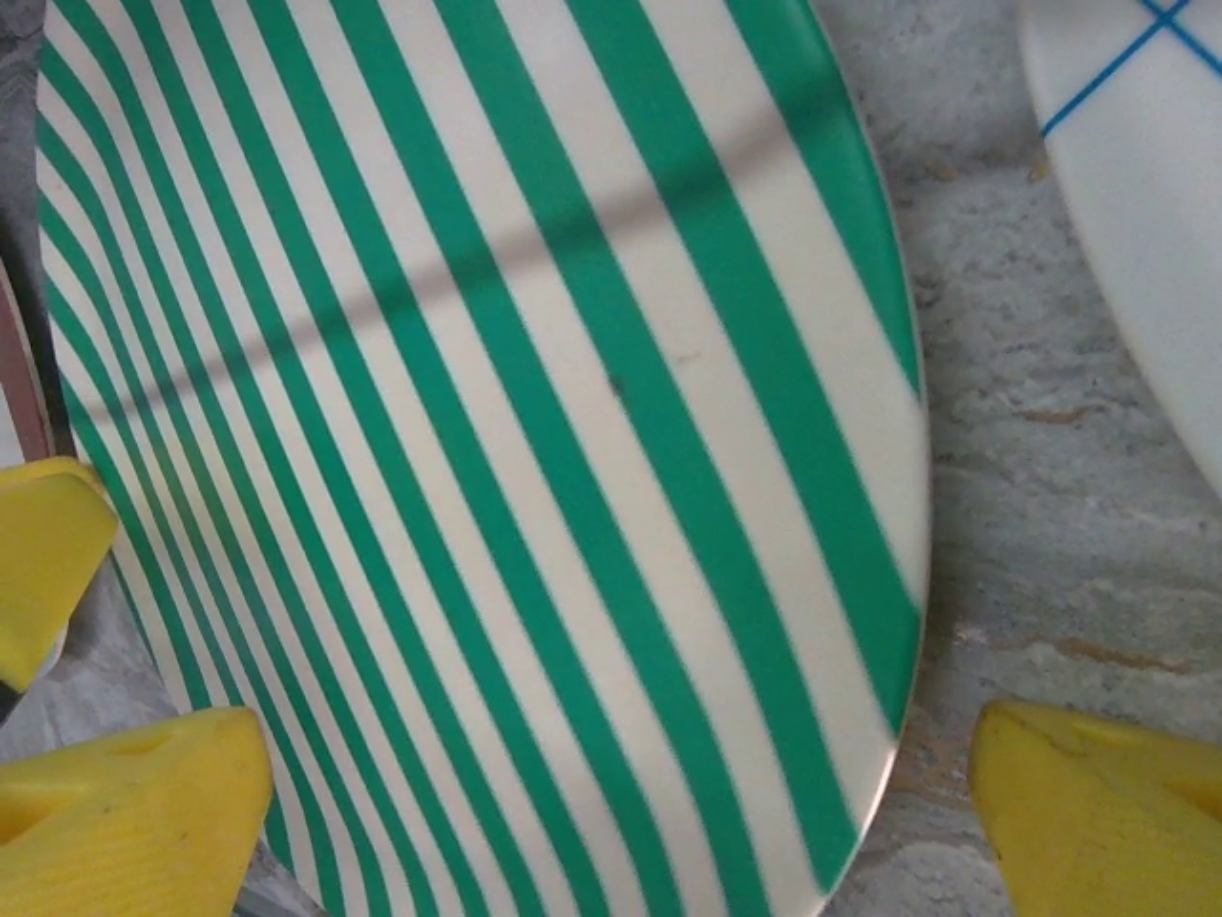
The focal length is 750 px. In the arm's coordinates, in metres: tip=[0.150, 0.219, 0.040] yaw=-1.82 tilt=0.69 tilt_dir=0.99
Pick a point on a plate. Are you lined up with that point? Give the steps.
Plate: at (485, 342)
Going straight down, the gripper lands at: (716, 667)
Gap right in the image ≈ -0.044 m
Gap up in the image ≈ 0.047 m
Image right, in the arm's axes = (cos(yaw), sin(yaw)) = (cos(-1.82), sin(-1.82)) = (-0.247, -0.969)
Image up, in the arm's axes = (-sin(yaw), cos(yaw)) = (0.969, -0.247)
Move = gap right × image right + gap up × image up = -0.044 × (-0.247, -0.969) + 0.047 × (0.969, -0.247) = (0.056, 0.031) m
New position = tip + move = (0.150, 0.219) + (0.056, 0.031) = (0.206, 0.250) m
Distance to move = √(0.056² + 0.031²) = 0.064 m
Lined up (within 0.02 m)? 0.064 ≥ 0.02, so no
